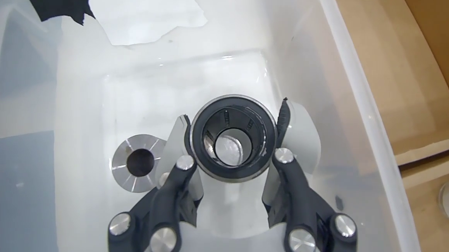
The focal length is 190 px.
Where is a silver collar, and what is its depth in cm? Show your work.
Position in the image: (135, 162)
Endpoints: (129, 191), (143, 134)
Size in pixels = √((143 − 129)² + (191 − 134)²) = 59 px
True size ≈ 3.7 cm
Depth = focal length × true size / size in pixels = 190 × 3.7 / 59 = 11.9 cm
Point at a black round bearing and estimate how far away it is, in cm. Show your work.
Position in the image: (197, 136)
Endpoints: (219, 179), (247, 96)
Size in pixels = √((247 − 219)² + (179 − 96)²) = 88 px
True size ≈ 4.9 cm
Depth = focal length × true size / size in pixels = 190 × 4.9 / 88 = 10.6 cm
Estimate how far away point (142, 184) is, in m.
0.118
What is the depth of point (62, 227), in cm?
15.0
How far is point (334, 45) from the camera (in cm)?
9.9
